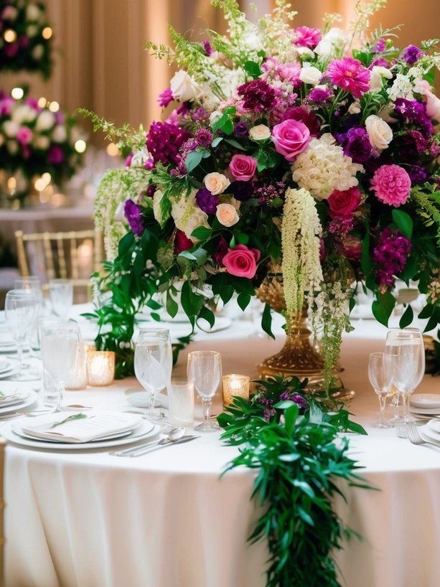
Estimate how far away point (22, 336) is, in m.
2.60
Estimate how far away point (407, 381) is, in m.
2.11
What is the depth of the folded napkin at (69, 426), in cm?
207.4
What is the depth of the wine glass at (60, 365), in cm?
218.4
